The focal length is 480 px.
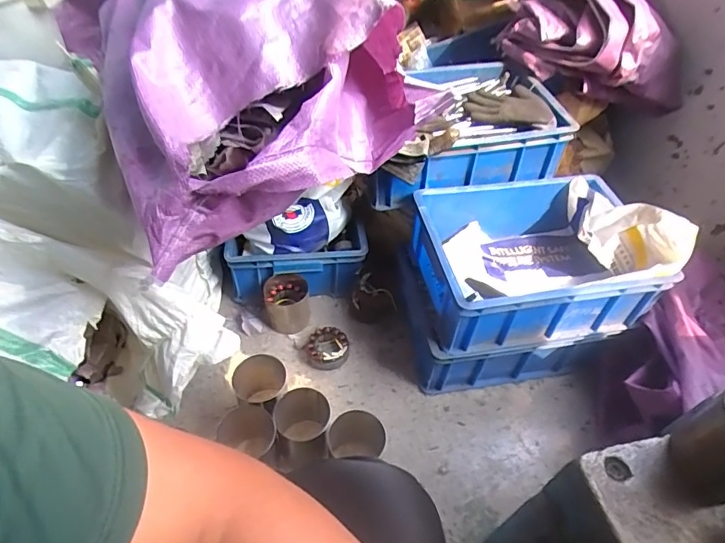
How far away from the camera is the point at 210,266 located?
3.402 ft

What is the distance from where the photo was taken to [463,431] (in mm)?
888

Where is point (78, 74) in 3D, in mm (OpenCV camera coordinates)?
(-428, -297, 719)

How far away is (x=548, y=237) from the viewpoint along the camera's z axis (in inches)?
40.34

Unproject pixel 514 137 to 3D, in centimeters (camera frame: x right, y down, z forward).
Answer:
(28.3, -25.0, 88.9)

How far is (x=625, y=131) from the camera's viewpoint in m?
1.18

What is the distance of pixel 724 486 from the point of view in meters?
0.39

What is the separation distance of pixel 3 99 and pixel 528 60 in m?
0.96

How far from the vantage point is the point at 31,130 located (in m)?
0.73

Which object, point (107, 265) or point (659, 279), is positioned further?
point (659, 279)

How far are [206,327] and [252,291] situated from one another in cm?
29.8

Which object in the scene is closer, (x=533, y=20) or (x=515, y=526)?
(x=515, y=526)

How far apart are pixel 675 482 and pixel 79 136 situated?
848mm

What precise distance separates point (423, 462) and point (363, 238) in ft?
1.50

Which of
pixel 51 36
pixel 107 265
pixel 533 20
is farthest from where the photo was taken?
pixel 51 36

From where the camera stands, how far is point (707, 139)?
3.471 feet

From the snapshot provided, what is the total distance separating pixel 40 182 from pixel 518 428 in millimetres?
888

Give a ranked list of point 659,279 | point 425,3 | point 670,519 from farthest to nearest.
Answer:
1. point 425,3
2. point 659,279
3. point 670,519

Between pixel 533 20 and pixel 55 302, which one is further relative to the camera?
pixel 533 20

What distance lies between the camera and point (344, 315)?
1055mm

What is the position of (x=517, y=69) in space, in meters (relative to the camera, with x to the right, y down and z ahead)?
(0.338, -0.442, 1.041)

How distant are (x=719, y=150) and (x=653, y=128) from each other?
6.42 inches

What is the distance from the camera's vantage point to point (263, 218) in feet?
1.78
